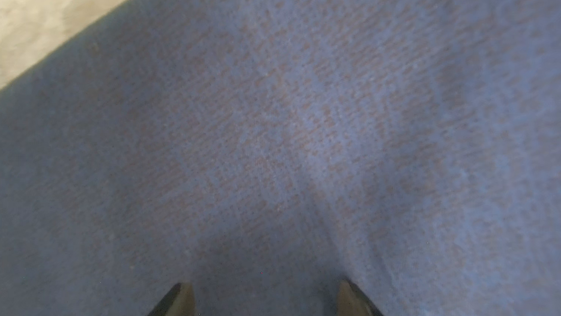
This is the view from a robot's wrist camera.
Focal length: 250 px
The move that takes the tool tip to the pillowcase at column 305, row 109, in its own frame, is 0.012m to the right, 0.059m up and 0.021m forward.
